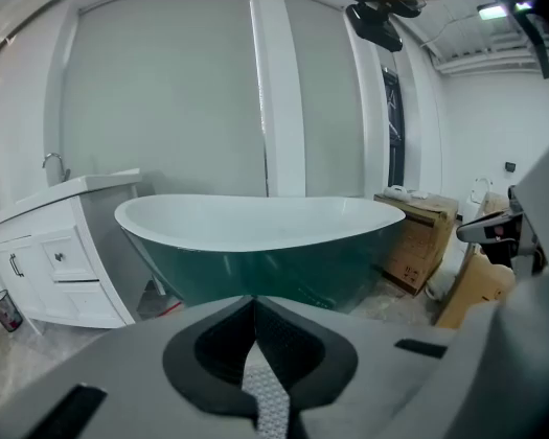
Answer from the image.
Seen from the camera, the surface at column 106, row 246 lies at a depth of 0.39 meters.
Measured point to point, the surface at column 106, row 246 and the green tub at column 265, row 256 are 0.61 meters apart.
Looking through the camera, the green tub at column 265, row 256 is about 0.27 meters away.
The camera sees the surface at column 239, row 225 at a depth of 0.90 meters.
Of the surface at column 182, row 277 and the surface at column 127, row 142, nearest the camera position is the surface at column 182, row 277.
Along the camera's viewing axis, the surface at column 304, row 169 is 1.05 meters out.
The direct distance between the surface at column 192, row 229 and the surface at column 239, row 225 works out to 0.27 meters.
